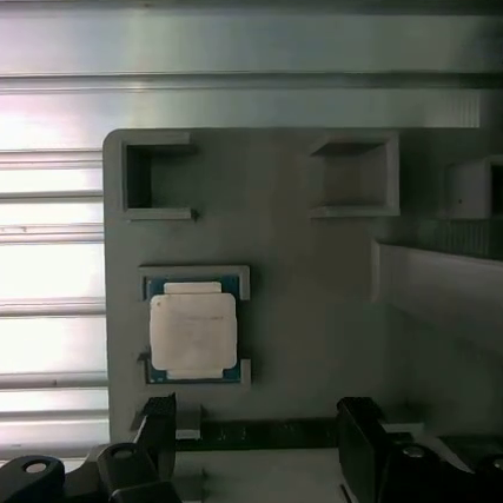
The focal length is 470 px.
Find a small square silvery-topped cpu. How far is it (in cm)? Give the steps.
Position in the image: (192, 316)
Edge pixels: (191, 283), (194, 380)
Apparent size = √((194 − 191)² + (380 − 283)²) = 97 px
Physical size ≈ 4.9 cm
Distance = focal length × physical size ÷ apparent size = 470 × 4.9 ÷ 97 = 23.7 cm
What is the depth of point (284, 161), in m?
0.244
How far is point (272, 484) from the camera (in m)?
0.252
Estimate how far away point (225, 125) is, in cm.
24.8
